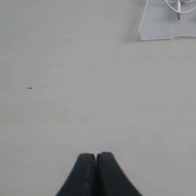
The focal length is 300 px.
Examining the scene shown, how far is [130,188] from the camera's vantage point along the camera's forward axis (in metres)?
0.090

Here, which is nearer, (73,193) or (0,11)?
(73,193)

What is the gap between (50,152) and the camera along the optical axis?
0.366 metres

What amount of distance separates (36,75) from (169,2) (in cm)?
22.0

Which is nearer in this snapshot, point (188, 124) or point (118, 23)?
point (188, 124)

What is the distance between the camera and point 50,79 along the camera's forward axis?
431 millimetres

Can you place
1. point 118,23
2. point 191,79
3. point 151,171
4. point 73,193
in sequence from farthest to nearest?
point 118,23
point 191,79
point 151,171
point 73,193

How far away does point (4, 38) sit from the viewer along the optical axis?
52.3cm

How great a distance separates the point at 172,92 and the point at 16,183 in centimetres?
21.4

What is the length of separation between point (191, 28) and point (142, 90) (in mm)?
108

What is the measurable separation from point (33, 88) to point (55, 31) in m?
0.110

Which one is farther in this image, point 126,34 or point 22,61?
point 22,61

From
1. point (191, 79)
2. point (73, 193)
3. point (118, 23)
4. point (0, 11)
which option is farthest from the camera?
point (0, 11)

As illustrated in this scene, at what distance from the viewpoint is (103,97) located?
1.255 feet

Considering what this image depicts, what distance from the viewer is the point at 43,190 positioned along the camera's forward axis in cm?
34.2

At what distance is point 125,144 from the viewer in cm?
33.8

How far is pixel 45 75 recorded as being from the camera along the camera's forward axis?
43.9 cm

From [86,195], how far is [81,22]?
16.42 inches

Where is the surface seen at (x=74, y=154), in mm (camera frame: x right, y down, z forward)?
(-28, 67, 353)

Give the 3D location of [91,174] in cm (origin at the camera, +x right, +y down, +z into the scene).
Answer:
(-0.2, 2.5, 9.8)

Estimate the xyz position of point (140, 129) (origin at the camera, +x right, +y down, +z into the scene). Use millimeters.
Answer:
(48, 35, 341)

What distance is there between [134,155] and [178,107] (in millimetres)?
75

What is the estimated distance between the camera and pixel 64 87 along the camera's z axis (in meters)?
0.414
